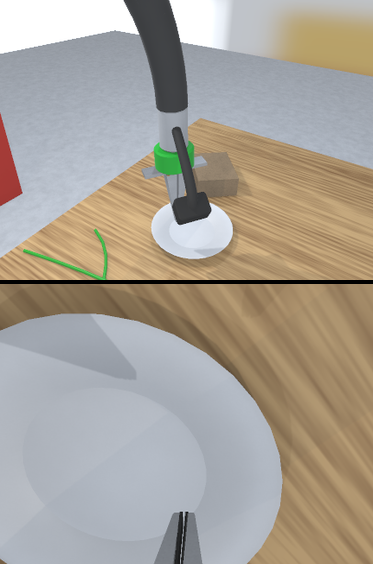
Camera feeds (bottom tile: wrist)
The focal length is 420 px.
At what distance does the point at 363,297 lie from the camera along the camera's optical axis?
15.6 cm

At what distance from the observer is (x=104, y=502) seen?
21.2 cm

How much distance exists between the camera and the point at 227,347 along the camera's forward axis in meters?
0.171

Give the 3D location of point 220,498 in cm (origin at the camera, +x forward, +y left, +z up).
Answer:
(19.8, -1.6, -3.6)

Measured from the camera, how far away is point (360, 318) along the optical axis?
16.0 cm

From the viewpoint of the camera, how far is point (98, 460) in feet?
0.656

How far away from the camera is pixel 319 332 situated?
0.539ft

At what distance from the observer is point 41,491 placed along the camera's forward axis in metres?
0.212

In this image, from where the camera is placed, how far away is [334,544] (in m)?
0.216

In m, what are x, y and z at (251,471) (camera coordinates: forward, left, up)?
(0.183, -0.029, -0.021)

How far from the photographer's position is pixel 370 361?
0.550ft

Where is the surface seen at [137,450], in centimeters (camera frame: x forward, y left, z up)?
(19.5, 2.3, -1.2)
